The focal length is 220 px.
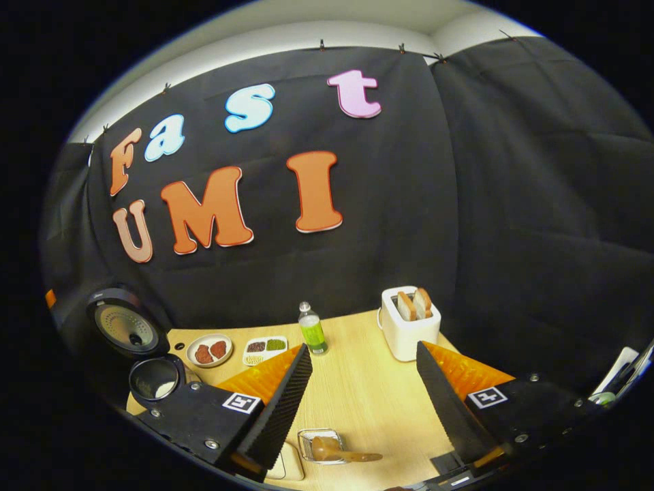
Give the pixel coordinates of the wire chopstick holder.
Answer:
(321,444)

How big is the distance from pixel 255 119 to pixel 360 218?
1.929 ft

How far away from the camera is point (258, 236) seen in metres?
0.771

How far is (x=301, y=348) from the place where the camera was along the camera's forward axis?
140 millimetres

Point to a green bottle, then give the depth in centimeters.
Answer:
(313, 331), 59.0 centimeters

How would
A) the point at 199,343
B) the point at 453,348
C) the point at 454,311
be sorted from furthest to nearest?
the point at 454,311, the point at 199,343, the point at 453,348

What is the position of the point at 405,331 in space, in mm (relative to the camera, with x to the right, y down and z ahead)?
(180, 234, 462)

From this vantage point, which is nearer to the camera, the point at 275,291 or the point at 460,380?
the point at 460,380

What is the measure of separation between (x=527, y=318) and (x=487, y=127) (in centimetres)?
79.6

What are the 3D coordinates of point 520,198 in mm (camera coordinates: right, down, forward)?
(606, -179, 480)

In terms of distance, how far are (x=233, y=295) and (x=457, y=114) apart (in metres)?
1.241

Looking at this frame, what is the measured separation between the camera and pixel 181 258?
0.767m

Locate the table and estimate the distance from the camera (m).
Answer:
(364, 389), 0.441 m

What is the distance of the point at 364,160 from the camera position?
0.722 meters

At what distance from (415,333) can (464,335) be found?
0.593 metres

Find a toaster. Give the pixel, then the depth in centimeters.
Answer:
[408,326], 45.5 centimeters

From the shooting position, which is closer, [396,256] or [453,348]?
[453,348]

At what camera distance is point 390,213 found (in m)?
0.778

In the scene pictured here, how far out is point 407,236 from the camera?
80.6cm

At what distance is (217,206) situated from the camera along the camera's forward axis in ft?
2.376

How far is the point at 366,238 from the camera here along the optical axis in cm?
80.1
